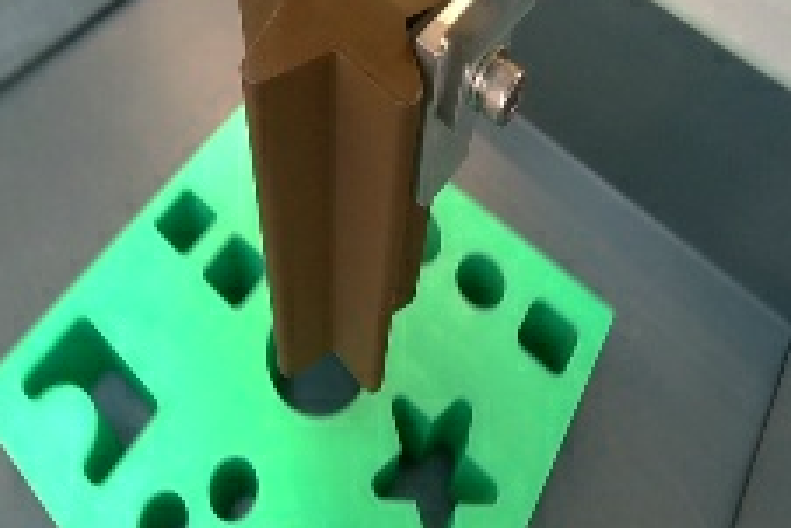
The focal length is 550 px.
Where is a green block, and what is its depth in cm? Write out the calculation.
Position in the image: (190, 484)
Edges: (43, 318), (526, 522)
Size in pixels = √((526 - 43)² + (522 - 318)²) = 524 px
True size ≈ 24.4 cm
Depth = focal length × true size / size in pixels = 550 × 24.4 / 524 = 25.6 cm
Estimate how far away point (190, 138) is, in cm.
39.8
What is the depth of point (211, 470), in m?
0.246
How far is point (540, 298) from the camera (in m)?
0.289
